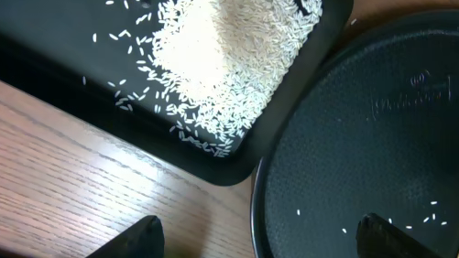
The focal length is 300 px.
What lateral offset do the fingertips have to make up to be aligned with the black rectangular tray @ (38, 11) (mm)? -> It's 165 millimeters left.
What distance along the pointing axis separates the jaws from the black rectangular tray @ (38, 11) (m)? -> Around 0.161 meters forward.
